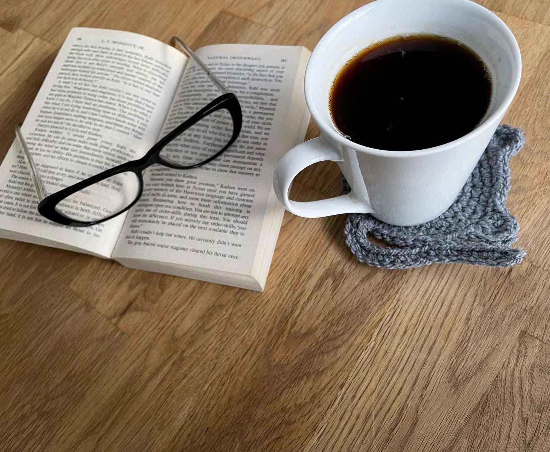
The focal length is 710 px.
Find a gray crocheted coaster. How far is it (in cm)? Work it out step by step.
Location: (456, 226)
Opposite edges: (360, 261), (509, 190)
Size in the image = sqrt((509 - 360)^2 + (261 - 190)^2) = 165 px
True size ≈ 9.1 cm
Depth = focal length * true size / size in the image = 710 * 9.1 / 165 = 39.2 cm
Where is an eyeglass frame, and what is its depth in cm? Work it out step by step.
Location: (142, 162)
Opposite edges: (38, 208), (236, 97)
Size in the image = sqrt((236 - 38)^2 + (208 - 97)^2) = 227 px
True size ≈ 13.8 cm
Depth = focal length * true size / size in the image = 710 * 13.8 / 227 = 43.2 cm
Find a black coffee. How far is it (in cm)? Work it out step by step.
Location: (411, 93)
Opposite edges: (329, 106), (490, 81)
Size in the image = sqrt((490 - 329)^2 + (106 - 81)^2) = 163 px
True size ≈ 8.2 cm
Depth = focal length * true size / size in the image = 710 * 8.2 / 163 = 35.7 cm
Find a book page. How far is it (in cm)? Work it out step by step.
Location: (227, 181)
Opposite edges: (174, 262), (276, 46)
Size in the image = sqrt((276 - 174)^2 + (262 - 46)^2) = 239 px
True size ≈ 14.7 cm
Depth = focal length * true size / size in the image = 710 * 14.7 / 239 = 43.7 cm
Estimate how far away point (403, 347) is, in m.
0.38
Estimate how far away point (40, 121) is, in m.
0.46
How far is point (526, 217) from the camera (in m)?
0.39
